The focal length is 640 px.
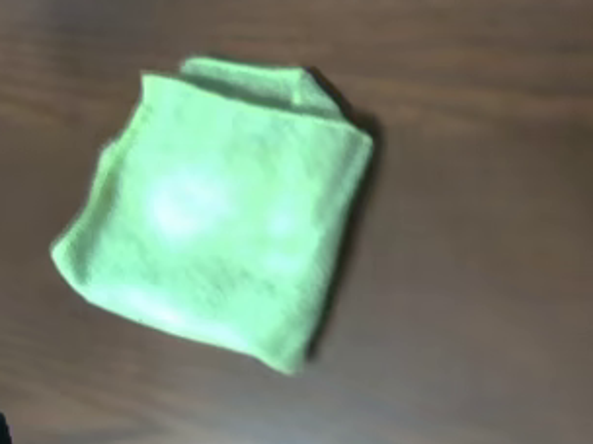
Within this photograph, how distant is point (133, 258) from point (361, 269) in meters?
0.126

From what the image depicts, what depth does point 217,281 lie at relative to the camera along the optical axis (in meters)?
0.334

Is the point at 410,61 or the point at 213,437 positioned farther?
the point at 410,61

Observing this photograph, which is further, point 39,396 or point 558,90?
point 39,396

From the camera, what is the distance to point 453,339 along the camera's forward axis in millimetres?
312

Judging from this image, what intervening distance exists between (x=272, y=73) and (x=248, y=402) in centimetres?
19.3

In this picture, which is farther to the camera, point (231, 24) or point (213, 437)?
point (231, 24)

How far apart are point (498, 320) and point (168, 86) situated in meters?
0.227

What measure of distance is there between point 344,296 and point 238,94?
0.446 feet

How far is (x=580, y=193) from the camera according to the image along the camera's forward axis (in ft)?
1.026

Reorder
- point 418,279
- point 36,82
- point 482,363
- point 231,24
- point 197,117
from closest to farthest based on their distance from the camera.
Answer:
point 482,363, point 418,279, point 197,117, point 231,24, point 36,82

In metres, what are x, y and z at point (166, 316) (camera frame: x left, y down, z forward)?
(0.069, 0.051, 0.339)

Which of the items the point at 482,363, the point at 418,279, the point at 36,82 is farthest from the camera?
the point at 36,82

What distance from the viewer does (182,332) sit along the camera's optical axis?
34.2cm

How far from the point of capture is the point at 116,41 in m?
0.441

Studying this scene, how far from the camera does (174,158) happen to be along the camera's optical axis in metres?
0.361

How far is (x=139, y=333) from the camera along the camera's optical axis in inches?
14.51

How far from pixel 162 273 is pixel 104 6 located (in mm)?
222

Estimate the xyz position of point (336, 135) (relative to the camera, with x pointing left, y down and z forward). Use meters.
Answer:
(-0.021, -0.045, 0.333)

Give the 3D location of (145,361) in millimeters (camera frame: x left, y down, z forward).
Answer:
(86, 80, 363)

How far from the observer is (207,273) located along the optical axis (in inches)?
13.24

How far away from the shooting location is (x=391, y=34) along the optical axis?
0.373 meters

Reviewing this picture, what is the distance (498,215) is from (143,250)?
192 millimetres
